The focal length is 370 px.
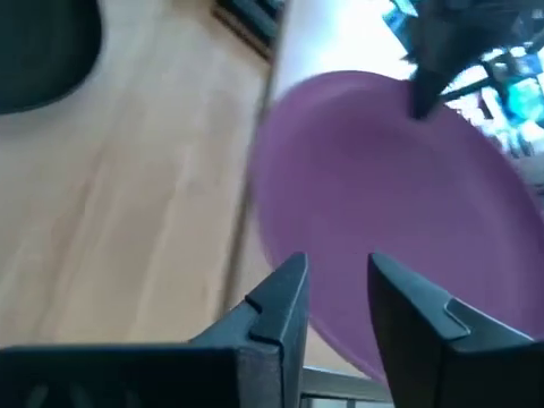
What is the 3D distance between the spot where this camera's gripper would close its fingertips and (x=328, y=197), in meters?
0.113

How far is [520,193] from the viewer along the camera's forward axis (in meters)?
0.238

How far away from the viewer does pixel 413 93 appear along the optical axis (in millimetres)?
239

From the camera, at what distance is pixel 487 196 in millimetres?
246

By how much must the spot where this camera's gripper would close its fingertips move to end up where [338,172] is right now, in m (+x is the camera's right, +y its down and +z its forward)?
(0.020, -0.038, 0.120)

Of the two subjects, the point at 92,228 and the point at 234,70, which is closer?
the point at 92,228

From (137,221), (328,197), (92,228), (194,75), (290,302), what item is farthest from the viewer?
(194,75)

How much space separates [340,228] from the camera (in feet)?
0.706

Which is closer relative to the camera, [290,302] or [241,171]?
[290,302]

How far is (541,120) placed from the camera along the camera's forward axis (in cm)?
385.4

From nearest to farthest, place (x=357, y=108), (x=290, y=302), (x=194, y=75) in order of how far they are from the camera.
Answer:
1. (x=290, y=302)
2. (x=357, y=108)
3. (x=194, y=75)

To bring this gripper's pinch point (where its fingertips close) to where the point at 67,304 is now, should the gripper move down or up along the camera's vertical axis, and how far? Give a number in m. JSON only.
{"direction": "down", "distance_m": 0.052}

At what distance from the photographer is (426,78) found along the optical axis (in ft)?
0.753

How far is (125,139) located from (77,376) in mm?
323

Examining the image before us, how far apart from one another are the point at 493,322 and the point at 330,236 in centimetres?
14.8

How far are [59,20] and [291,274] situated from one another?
1.062 feet

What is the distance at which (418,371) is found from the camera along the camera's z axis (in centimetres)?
7.1

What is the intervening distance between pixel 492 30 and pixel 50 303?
0.330m

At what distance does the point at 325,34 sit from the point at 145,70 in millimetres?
175

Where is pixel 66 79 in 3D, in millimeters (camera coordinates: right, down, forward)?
(-154, -93, 292)

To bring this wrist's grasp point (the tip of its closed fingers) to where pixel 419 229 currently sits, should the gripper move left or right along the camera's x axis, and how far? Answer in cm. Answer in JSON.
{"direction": "right", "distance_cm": 7.7}

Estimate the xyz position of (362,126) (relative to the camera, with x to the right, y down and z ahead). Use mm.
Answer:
(61, -52, 243)

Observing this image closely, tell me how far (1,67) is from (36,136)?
5.1 cm

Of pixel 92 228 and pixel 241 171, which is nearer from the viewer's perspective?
pixel 92 228

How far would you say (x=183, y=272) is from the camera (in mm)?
340

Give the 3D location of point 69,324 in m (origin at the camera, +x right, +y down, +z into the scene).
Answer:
(-0.140, 0.084, 0.270)

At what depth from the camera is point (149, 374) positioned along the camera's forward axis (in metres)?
0.036
